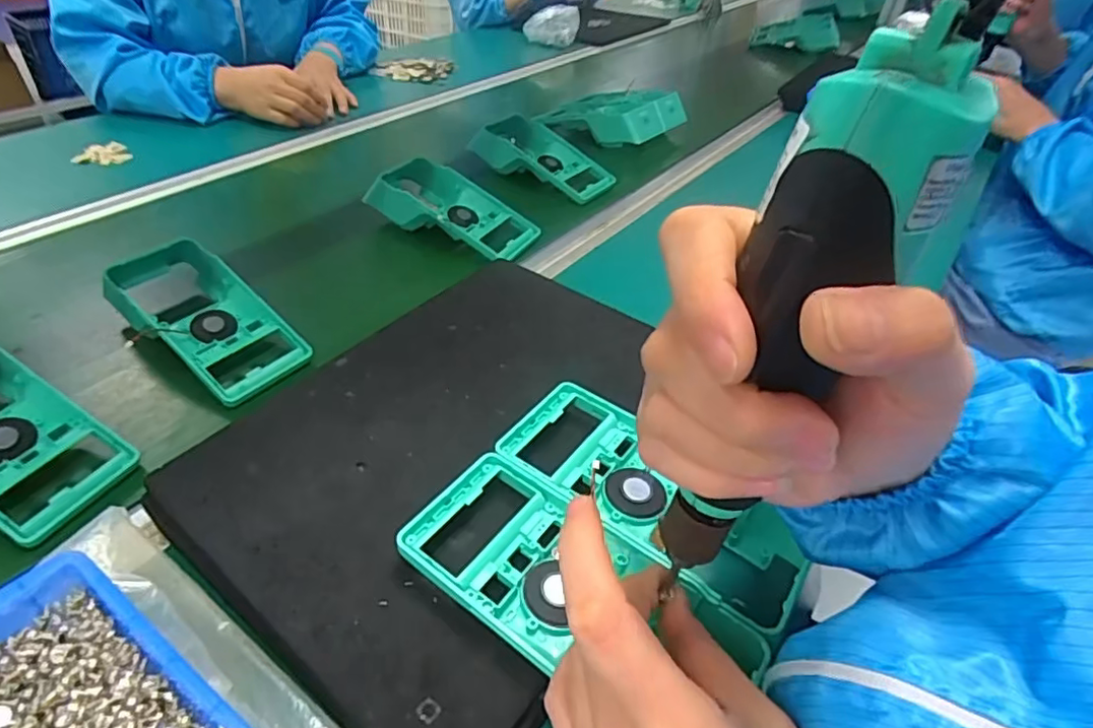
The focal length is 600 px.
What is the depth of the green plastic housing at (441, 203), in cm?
65.6
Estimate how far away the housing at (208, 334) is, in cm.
50.0
